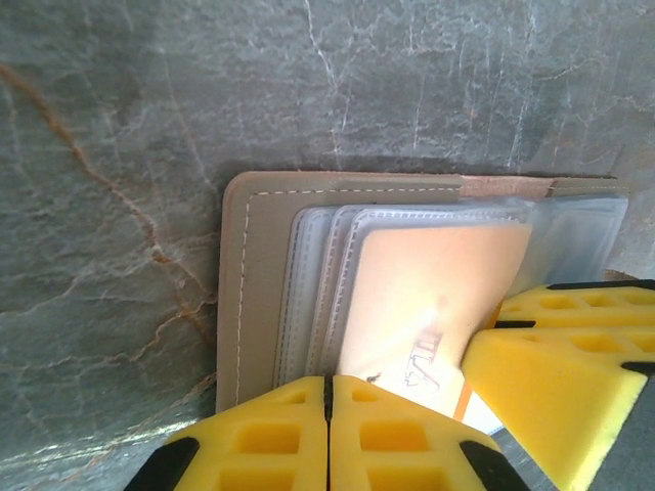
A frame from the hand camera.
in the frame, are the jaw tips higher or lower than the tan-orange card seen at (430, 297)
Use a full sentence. The jaw tips are lower in the frame.
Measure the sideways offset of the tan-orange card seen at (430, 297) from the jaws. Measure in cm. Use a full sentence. Measured sideways from the fingers, the position of the tan-orange card seen at (430, 297) is 2.5 centimetres to the right.
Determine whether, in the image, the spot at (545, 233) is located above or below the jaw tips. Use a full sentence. The spot at (545, 233) appears above the jaw tips in the image.
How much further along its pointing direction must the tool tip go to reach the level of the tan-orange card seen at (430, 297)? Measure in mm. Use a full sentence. Along the tool axis, the tan-orange card seen at (430, 297) sits beyond the tool tip by 15 millimetres.
